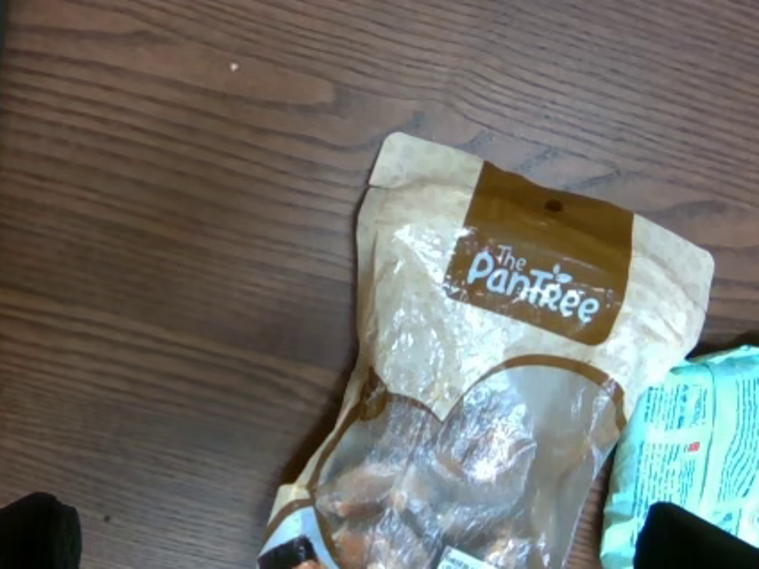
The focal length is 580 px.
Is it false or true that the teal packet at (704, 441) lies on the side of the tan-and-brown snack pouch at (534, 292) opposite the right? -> False.
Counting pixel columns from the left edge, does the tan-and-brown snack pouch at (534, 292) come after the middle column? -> Yes.
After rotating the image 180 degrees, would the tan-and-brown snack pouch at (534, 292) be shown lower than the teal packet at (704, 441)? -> Yes.
